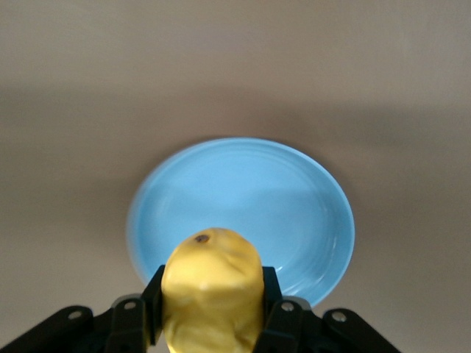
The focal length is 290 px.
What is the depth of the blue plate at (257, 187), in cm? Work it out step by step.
Actual size ~ 19.2 cm
Opposite edges: (133, 201), (353, 231)
Apparent size = sqrt((353 - 133)**2 + (231 - 201)**2) = 222 px
Distance = focal length * actual size / apparent size = 290 * 19.2 / 222 = 25.1 cm
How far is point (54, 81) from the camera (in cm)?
22.2
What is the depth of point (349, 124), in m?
0.23
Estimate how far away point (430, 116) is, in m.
0.23
